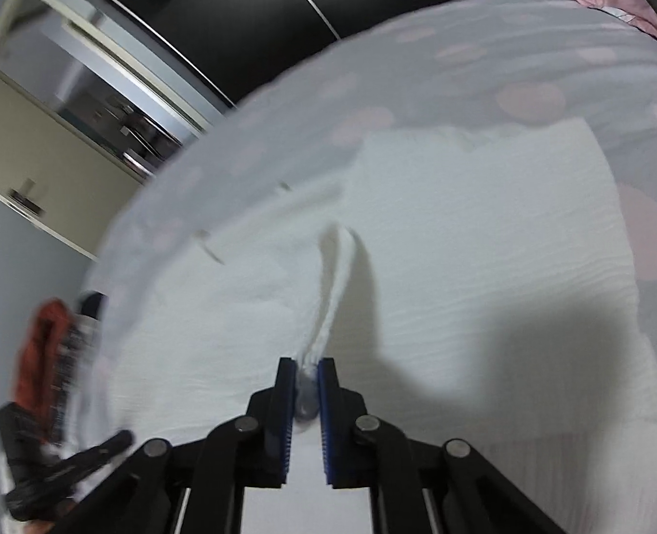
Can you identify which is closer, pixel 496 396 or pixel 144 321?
pixel 496 396

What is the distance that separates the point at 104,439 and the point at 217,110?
5.182 feet

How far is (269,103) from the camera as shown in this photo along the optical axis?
1.643 ft

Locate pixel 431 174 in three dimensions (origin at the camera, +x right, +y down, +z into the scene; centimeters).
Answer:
(7.9, -7.2, 21.3)

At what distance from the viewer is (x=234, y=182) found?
38.2cm

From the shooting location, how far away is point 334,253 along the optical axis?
0.673 ft

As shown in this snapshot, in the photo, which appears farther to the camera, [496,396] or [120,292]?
[120,292]

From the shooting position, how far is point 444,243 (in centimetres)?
18.0

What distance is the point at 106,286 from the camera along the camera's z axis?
532 millimetres

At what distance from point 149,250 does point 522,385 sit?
0.533 m

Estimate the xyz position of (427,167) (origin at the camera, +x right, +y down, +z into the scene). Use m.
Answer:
(0.078, -0.079, 0.218)

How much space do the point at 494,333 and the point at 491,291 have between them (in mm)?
24

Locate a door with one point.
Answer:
[31,122]

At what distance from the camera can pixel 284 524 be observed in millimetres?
132

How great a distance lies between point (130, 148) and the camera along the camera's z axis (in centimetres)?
290.2

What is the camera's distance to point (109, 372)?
1.101 feet

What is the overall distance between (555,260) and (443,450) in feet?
0.429

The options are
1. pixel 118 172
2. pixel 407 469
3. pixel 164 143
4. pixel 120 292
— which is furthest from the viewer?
pixel 164 143
